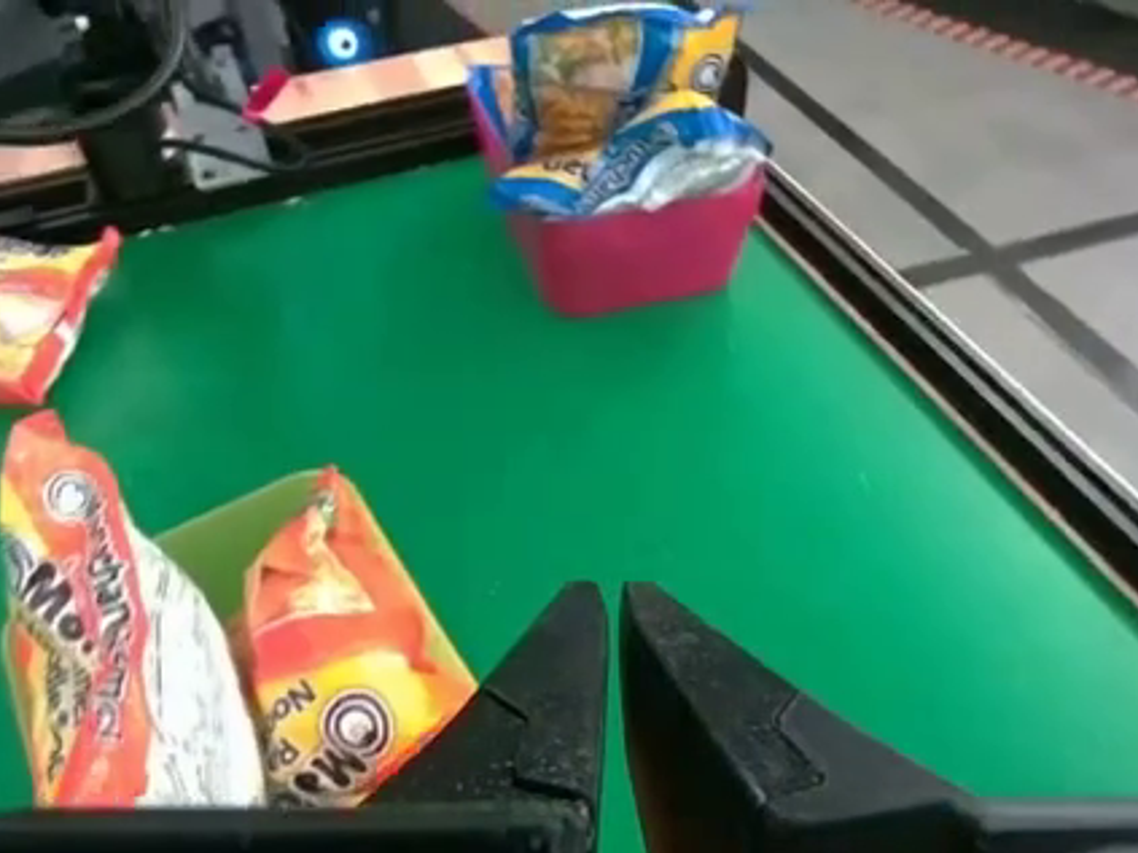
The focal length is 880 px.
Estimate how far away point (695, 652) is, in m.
0.082
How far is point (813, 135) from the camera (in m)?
2.241
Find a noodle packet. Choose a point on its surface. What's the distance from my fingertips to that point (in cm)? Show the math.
Where the fingertips would meet: pixel (628, 626), depth ≈ 10.9 cm
Noodle packet: pixel (361, 676), depth ≈ 26.7 cm
Forward = object depth − fingertip depth = 26.7 − 10.9 = 15.8 cm
Right of the fingertips ≈ -6.6 cm
Down from the fingertips ≈ 4.2 cm
Total distance = √(forward² + right² + down²) = √(15.8² + (-6.6)² + 4.2²) = 17.6 cm
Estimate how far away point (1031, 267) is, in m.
1.842
